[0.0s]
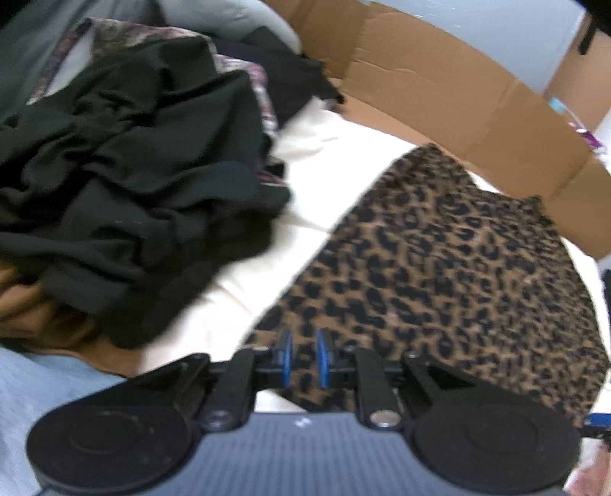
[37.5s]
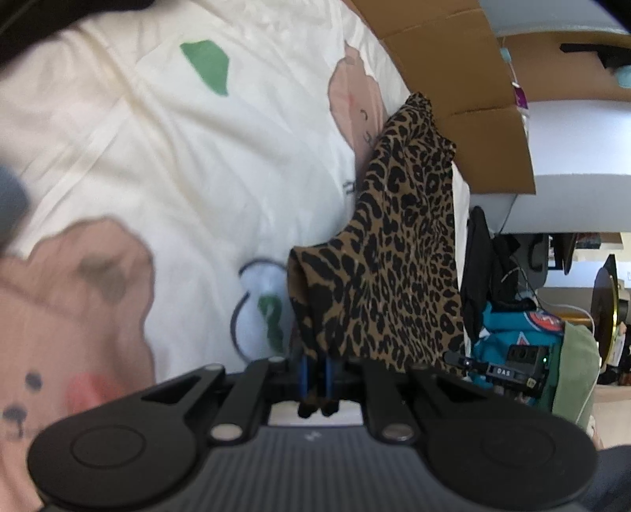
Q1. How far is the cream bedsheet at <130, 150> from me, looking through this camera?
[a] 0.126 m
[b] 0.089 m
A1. [a]

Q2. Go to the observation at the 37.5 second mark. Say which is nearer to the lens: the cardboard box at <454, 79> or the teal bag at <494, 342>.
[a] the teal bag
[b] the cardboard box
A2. [b]

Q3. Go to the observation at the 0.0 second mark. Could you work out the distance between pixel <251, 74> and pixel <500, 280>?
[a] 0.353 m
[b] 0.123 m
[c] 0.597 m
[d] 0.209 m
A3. [a]

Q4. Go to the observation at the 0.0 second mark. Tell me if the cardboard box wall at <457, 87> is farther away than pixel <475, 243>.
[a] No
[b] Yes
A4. [b]

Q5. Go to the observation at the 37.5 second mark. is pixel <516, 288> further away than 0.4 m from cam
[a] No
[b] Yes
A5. [b]

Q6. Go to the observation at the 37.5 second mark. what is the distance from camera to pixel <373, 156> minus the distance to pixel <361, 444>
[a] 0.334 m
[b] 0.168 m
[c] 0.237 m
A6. [c]

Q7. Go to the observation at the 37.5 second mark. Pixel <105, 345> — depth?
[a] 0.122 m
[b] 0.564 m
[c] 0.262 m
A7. [a]

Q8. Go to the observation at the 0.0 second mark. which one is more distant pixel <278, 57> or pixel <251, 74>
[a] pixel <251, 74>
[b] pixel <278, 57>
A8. [b]

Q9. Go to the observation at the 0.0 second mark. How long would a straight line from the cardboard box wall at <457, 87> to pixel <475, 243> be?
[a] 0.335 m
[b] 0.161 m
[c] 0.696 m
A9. [a]

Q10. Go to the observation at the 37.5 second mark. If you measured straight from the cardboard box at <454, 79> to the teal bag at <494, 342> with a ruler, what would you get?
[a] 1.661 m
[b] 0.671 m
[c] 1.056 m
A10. [b]

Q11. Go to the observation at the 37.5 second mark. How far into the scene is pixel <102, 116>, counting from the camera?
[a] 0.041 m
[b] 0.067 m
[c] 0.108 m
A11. [c]

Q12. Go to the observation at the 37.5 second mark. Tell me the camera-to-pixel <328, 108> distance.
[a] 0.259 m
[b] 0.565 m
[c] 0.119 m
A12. [a]

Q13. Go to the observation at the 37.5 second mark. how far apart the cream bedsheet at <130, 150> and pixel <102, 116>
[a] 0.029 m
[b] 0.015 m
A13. [a]

